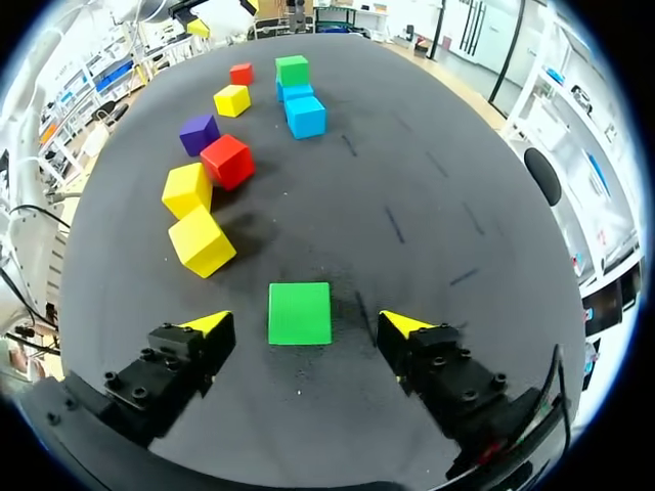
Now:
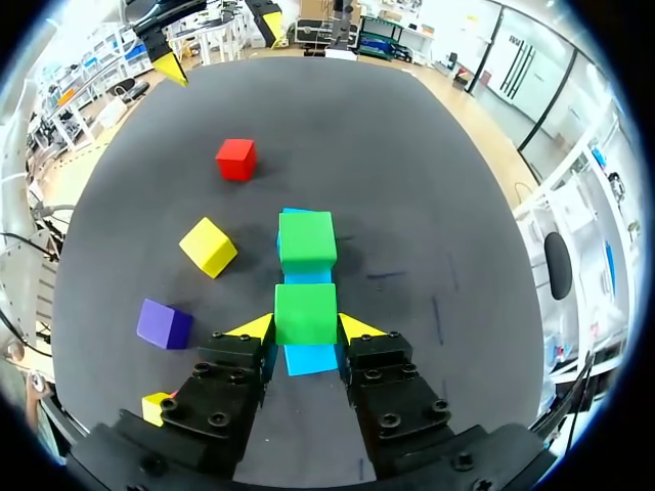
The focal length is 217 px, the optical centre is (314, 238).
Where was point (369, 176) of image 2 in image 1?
[330, 73]
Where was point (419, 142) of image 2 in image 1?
[363, 61]
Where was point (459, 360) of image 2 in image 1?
[432, 141]
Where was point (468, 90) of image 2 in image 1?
[430, 56]
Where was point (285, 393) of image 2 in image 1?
[295, 153]
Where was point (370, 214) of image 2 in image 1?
[333, 83]
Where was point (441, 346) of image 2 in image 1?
[410, 130]
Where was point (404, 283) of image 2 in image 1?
[365, 103]
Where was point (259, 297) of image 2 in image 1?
[269, 115]
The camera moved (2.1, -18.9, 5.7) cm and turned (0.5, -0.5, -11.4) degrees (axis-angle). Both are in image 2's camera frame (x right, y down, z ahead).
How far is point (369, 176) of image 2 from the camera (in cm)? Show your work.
In image 1: (330, 73)
Lens distortion: too large to triangulate
Depth by eye ≈ 22.0 cm
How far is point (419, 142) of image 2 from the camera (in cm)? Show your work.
In image 1: (363, 61)
Lens distortion: too large to triangulate
Depth by eye ≈ 26.0 cm
